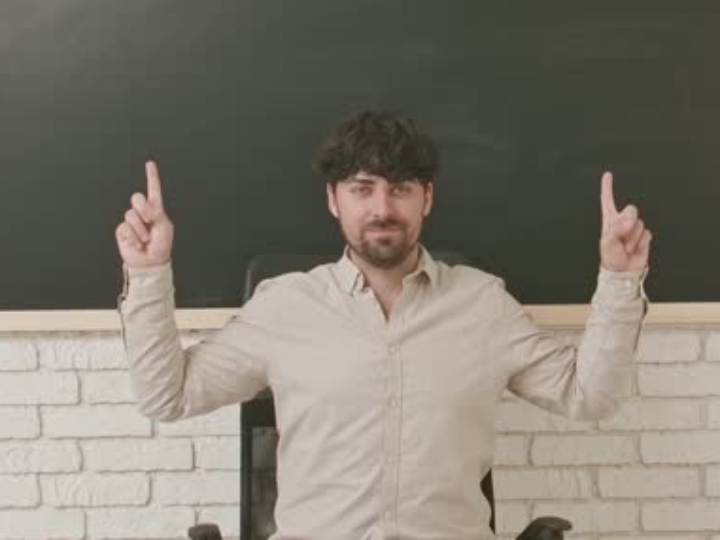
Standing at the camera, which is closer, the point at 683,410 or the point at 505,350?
the point at 505,350

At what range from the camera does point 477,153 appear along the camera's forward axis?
136 inches

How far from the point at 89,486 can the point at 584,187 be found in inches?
49.6

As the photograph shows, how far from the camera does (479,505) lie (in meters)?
2.94

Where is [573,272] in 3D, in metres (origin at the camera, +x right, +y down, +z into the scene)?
(0.46, 0.01, 3.49)

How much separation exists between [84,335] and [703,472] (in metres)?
1.40

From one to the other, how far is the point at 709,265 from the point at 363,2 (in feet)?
3.11

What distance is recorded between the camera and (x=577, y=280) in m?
3.49

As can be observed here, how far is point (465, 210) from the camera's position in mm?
3474

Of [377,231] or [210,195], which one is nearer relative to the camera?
[377,231]

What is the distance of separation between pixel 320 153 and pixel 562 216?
2.48 ft

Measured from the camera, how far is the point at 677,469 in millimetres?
3561

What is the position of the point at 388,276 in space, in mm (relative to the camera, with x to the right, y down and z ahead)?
(53, 12, 2977)

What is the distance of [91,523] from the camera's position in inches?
139

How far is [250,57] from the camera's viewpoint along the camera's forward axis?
3442 mm

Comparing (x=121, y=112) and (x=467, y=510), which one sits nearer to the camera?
(x=467, y=510)

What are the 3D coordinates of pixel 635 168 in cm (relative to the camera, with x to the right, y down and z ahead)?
(60, -22, 348)

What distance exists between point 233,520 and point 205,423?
8.7 inches

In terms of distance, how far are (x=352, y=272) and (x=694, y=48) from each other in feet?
3.38

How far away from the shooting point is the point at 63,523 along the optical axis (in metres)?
3.53

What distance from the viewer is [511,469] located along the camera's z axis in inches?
139
